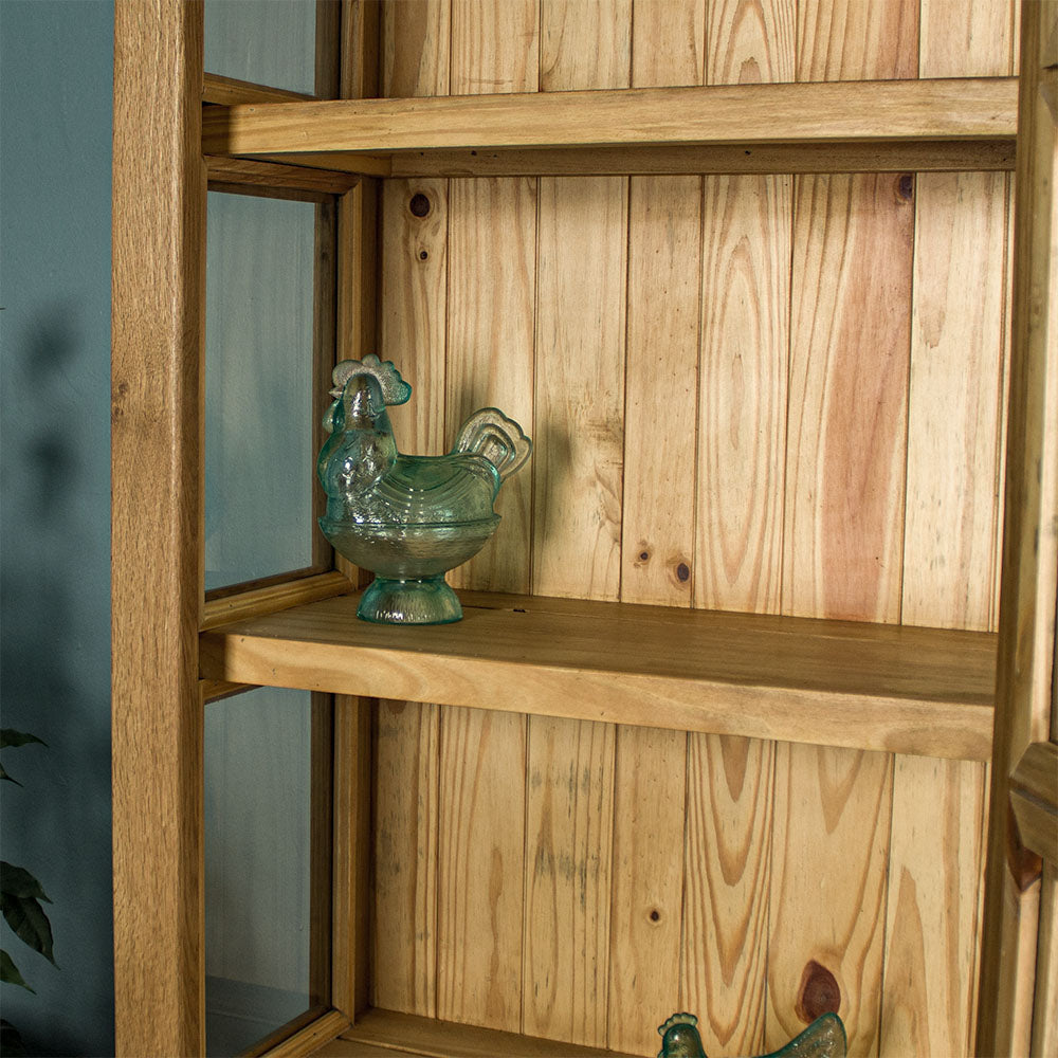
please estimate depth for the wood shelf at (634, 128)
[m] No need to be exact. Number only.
1.5

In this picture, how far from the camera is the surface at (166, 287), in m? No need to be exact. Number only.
1.5

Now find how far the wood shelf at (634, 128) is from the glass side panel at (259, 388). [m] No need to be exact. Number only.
0.4

